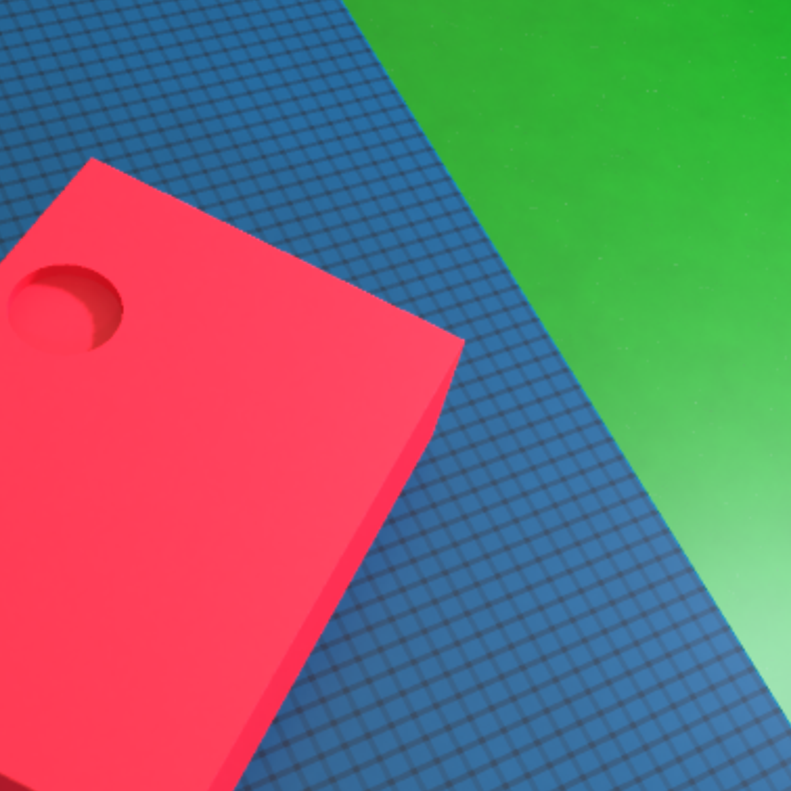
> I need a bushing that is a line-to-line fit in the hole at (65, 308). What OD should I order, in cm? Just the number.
4
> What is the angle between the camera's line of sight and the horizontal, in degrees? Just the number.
56
